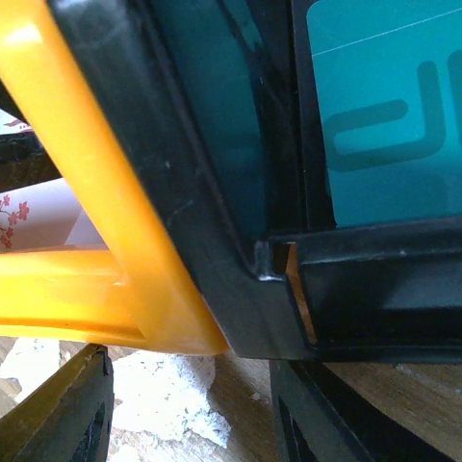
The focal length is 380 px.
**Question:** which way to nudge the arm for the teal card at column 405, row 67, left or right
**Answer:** right

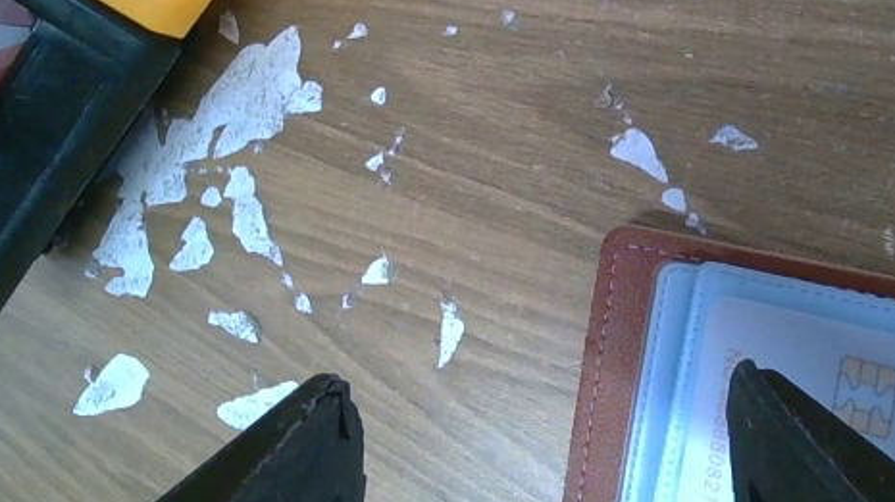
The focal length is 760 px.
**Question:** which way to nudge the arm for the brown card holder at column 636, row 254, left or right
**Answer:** right

